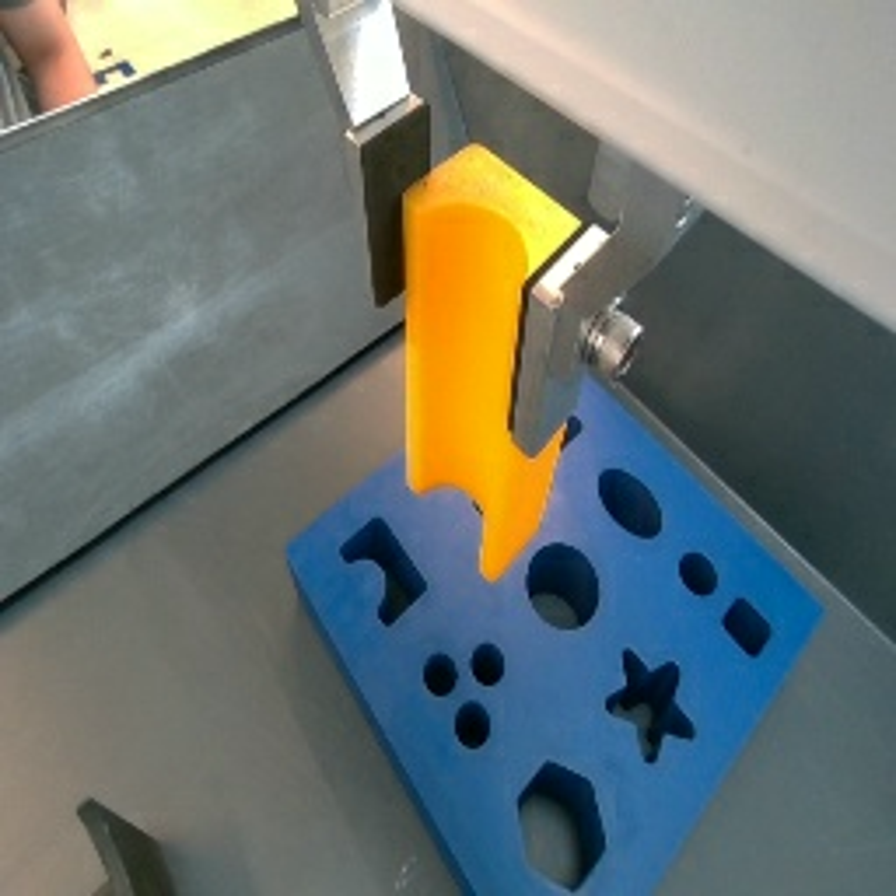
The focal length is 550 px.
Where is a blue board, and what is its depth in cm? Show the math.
Location: (603, 691)
Edge pixels: (390, 749), (757, 545)
Span in pixels = √((757 − 390)² + (749 − 545)²) = 420 px
Actual span ≈ 23.9 cm
Distance = focal length × actual span ÷ span in pixels = 550 × 23.9 ÷ 420 = 31.3 cm
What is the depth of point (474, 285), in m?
0.153
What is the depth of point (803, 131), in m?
0.060
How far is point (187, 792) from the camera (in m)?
0.315
